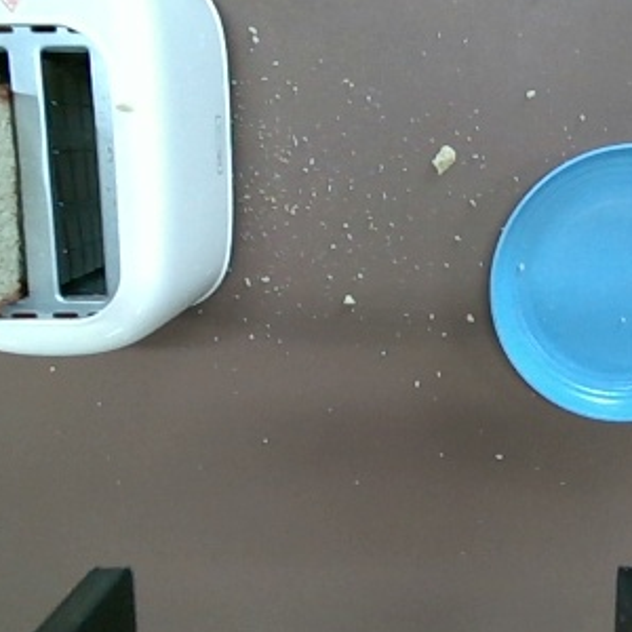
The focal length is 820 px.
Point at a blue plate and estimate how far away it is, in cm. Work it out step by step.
Pixel: (630, 258)
Opposite edges: (630, 144), (630, 420)
Size in pixels = 420 - 144 = 276 px
True size ≈ 19.8 cm
Depth = focal length · true size / size in pixels = 820 · 19.8 / 276 = 58.8 cm
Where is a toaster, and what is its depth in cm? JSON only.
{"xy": [102, 36], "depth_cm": 40.4}
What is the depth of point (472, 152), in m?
0.58
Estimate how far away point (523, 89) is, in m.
0.57
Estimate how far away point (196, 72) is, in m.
0.48
